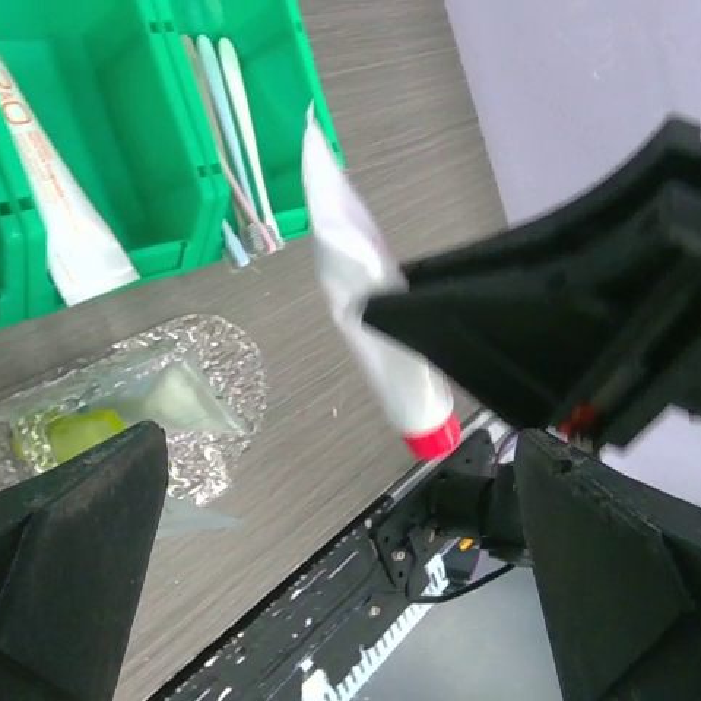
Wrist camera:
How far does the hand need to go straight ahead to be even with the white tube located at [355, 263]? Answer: About 9.0 cm along the axis.
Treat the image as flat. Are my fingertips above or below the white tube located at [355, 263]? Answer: In the image, the fingertips are below the white tube located at [355, 263].
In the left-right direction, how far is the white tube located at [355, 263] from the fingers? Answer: My estimate is 0.5 cm to the right.
